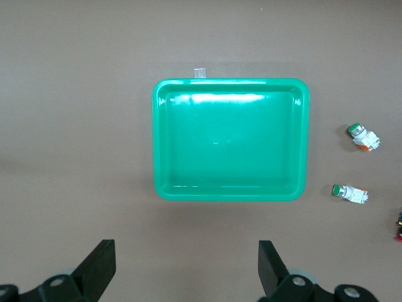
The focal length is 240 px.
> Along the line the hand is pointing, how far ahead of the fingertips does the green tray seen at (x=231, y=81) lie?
36.5 cm.
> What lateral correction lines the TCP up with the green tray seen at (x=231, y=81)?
Roughly 7.0 cm right.
